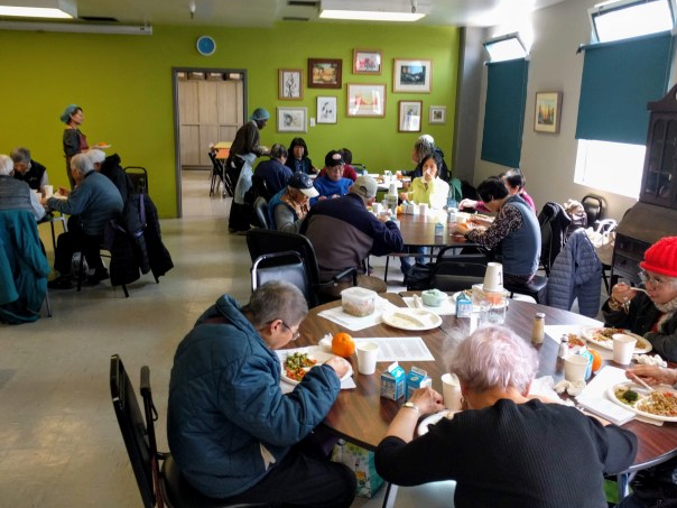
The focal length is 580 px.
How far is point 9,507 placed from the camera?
2.41 m

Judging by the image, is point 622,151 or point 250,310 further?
point 622,151

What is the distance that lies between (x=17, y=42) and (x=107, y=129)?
5.28 ft

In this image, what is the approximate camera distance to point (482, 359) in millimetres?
1422

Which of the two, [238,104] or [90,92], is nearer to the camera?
[90,92]

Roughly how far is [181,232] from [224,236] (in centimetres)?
64

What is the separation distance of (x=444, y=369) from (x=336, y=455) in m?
0.77

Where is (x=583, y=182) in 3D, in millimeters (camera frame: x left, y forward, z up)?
(-2590, 6136, 760)

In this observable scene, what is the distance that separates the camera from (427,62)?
8.61m

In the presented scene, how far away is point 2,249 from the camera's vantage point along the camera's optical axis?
4.12 m

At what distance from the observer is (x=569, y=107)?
6.24 metres

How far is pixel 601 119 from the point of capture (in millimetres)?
5600

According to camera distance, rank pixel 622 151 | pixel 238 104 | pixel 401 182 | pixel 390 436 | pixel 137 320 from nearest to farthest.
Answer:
1. pixel 390 436
2. pixel 137 320
3. pixel 622 151
4. pixel 401 182
5. pixel 238 104

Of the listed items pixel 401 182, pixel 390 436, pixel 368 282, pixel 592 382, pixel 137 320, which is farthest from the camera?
pixel 401 182

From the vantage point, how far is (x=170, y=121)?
8.23m

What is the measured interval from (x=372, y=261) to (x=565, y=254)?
307cm

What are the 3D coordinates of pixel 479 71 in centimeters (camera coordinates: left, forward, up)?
(-212, 869, 275)

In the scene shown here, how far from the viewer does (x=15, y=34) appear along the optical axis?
7.80 metres

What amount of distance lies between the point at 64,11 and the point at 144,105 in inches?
76.4

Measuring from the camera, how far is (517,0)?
637cm

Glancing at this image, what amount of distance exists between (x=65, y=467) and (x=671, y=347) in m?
2.61

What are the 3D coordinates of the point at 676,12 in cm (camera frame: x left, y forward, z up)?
(-270, 460, 192)

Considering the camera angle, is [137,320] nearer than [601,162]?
Yes
